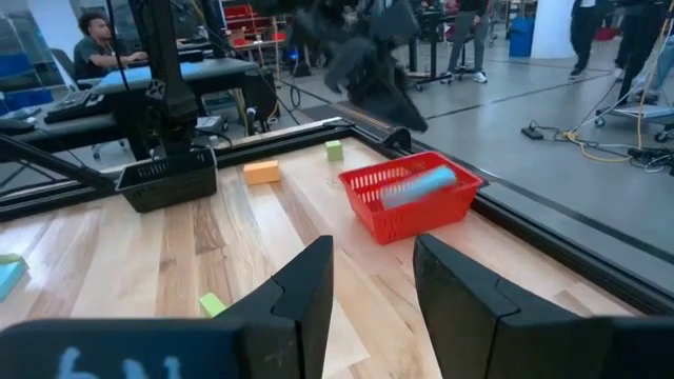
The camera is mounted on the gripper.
How much more depth does pixel [597, 79] have than the block at [416, 183]?
[A] 1.96 m
[B] 11.78 m
[C] 6.48 m
[D] 3.56 m
-> [D]
How much more depth does pixel [472, 101] have than pixel [656, 96]?
[A] 0.97 m
[B] 0.61 m
-> [A]
How much more depth does pixel [616, 153] have than pixel [123, 205]?
[A] 0.25 m
[B] 1.83 m
[C] 0.95 m
[D] 0.49 m
-> [B]
How much more depth does pixel [395, 107] have than pixel [450, 294]?
[A] 0.14 m
[B] 0.29 m
-> [B]
